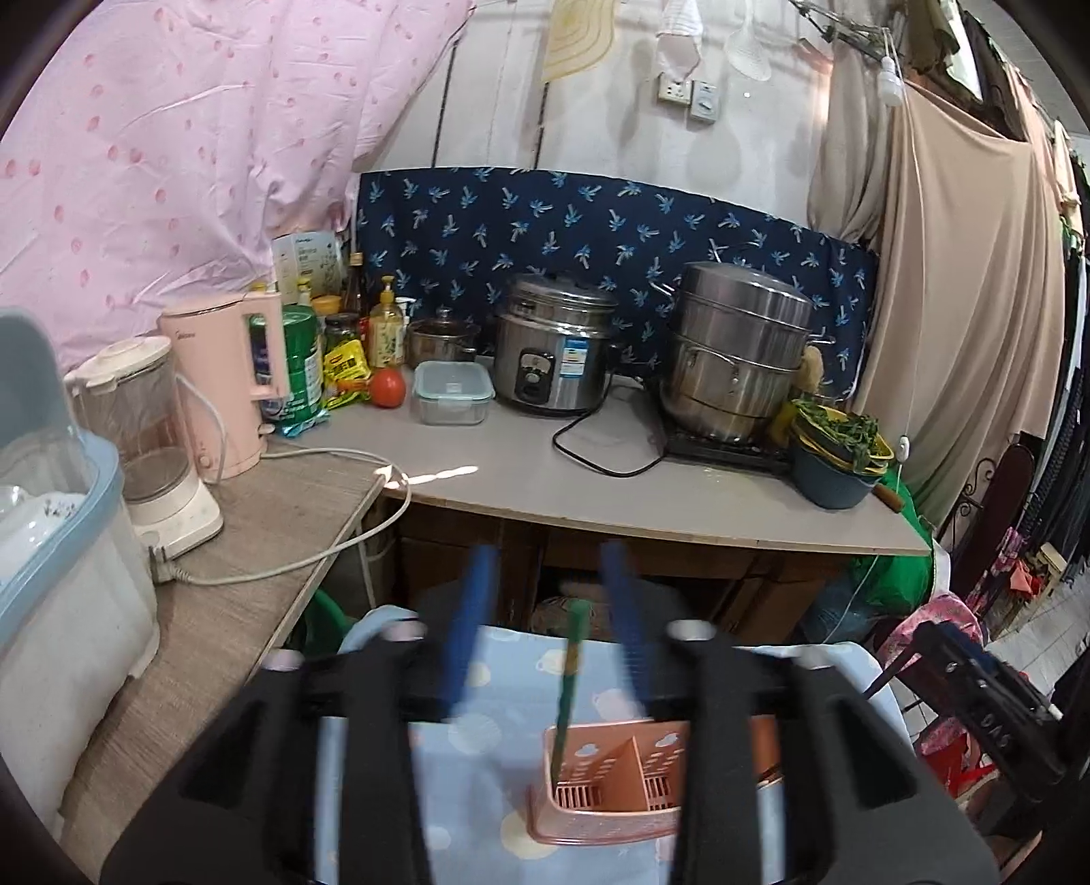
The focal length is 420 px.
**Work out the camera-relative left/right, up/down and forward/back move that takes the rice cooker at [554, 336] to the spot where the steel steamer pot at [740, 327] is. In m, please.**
right: 0.321 m, up: 0.004 m and back: 0.108 m

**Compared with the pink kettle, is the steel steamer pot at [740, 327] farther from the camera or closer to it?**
farther

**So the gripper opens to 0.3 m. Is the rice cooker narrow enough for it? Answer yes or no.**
yes

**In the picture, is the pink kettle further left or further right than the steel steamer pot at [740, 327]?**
left

